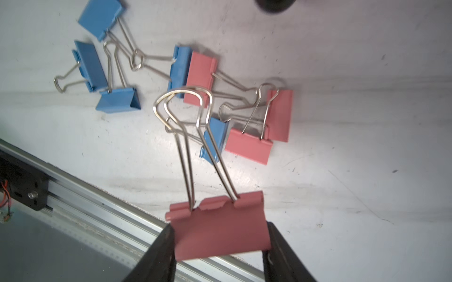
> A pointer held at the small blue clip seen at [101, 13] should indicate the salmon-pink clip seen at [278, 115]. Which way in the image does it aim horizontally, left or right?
Right
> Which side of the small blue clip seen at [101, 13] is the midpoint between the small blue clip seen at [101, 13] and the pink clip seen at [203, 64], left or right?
Right
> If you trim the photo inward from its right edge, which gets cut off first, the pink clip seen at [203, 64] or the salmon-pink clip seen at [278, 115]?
The salmon-pink clip
